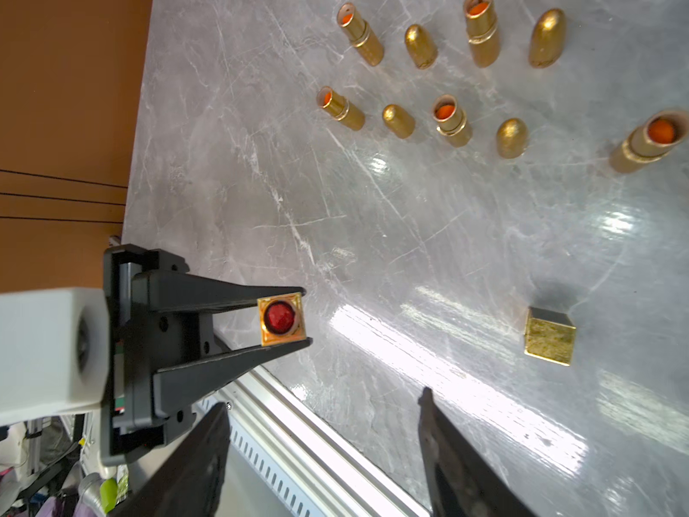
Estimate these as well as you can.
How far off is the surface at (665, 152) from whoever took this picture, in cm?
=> 15.7 centimetres.
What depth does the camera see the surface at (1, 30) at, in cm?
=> 37.5 centimetres.
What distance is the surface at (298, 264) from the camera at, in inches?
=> 13.1 inches.
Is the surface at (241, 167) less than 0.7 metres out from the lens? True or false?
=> True.
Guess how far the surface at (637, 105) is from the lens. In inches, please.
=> 7.6 inches.
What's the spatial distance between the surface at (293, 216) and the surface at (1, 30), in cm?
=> 50.8 centimetres.
